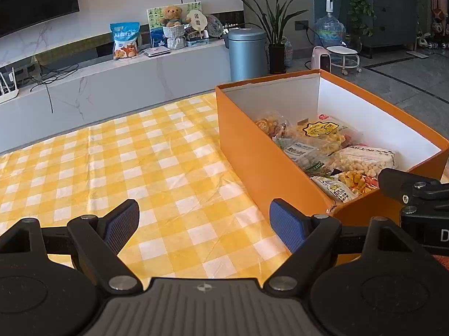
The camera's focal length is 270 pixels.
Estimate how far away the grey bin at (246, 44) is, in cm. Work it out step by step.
True size ≈ 23.1 cm
Opposite edges: (229, 55), (265, 52)
Size in pixels = √((265 − 229)² + (55 − 52)²) = 36 px
Depth = focal length × true size / size in pixels = 270 × 23.1 / 36 = 173.2 cm
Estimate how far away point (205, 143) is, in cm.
50.1
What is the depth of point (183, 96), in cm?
178.4
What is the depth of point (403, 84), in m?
1.699
